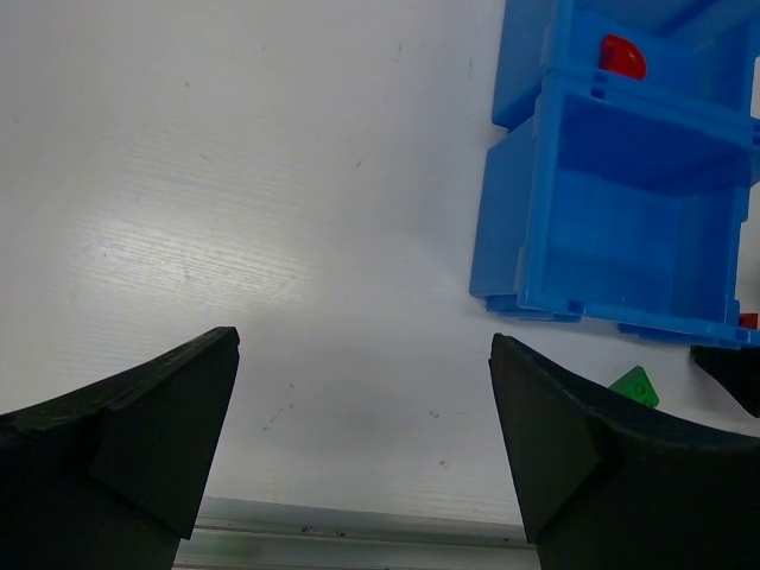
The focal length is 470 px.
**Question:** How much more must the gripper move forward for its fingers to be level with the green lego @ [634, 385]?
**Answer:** 11.6 cm

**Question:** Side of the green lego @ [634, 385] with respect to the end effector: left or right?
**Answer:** right

